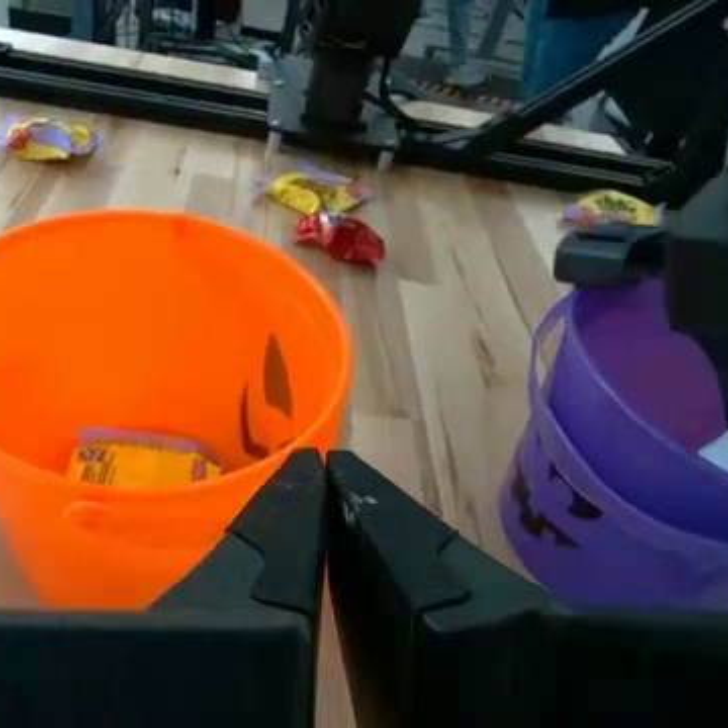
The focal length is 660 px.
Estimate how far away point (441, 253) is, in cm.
52.1
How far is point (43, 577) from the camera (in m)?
0.236
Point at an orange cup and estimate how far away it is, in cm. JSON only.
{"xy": [128, 320], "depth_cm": 29.8}
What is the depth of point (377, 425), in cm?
37.0
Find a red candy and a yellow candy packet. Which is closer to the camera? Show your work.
Red candy: pixel (330, 231), depth ≈ 47.3 cm
Yellow candy packet: pixel (118, 456), depth ≈ 30.6 cm
Depths: 30.6 < 47.3
Answer: yellow candy packet
